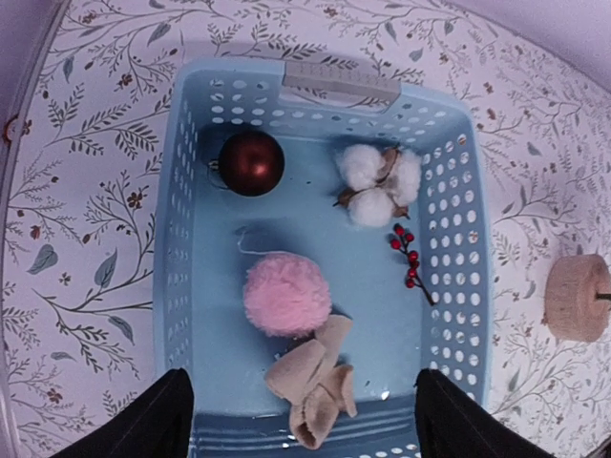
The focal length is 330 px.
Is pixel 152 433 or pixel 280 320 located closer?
pixel 152 433

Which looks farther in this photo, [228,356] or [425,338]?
[425,338]

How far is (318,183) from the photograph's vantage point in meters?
0.264

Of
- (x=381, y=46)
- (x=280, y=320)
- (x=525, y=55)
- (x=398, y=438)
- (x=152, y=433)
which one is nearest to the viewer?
(x=152, y=433)

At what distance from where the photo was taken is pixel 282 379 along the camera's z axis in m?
0.192

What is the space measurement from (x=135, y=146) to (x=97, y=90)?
0.074 metres

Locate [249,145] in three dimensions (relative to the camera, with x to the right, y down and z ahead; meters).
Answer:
(-0.036, -0.054, 0.217)

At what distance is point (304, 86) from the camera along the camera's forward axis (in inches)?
7.88

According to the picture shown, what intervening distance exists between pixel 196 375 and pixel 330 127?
0.220 meters

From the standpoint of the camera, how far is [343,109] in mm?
228

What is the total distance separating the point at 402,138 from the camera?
0.260 m

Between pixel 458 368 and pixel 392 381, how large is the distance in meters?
0.063

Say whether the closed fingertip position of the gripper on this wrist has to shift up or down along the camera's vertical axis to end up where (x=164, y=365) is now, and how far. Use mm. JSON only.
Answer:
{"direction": "down", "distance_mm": 21}

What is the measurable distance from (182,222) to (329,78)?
13.2 centimetres

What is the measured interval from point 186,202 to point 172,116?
62mm

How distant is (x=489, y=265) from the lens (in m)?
0.198

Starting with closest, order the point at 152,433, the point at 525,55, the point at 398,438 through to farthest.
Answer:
the point at 152,433 → the point at 398,438 → the point at 525,55

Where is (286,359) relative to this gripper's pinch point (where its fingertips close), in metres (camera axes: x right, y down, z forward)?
(-0.010, 0.036, 0.106)

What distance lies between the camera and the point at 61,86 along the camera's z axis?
228 mm

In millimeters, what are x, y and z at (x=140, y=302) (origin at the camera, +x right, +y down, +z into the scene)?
(-122, 59, 221)

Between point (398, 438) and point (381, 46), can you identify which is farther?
point (381, 46)

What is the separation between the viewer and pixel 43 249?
0.207 meters

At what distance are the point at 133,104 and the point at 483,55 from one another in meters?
0.419

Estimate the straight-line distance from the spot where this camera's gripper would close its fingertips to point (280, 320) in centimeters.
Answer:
11.1

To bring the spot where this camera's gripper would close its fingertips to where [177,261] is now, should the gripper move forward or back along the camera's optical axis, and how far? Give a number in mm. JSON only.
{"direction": "forward", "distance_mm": 92}

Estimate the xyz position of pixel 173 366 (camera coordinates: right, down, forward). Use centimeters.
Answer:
(-7.3, 8.1, 16.3)

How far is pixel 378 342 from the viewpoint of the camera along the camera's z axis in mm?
254
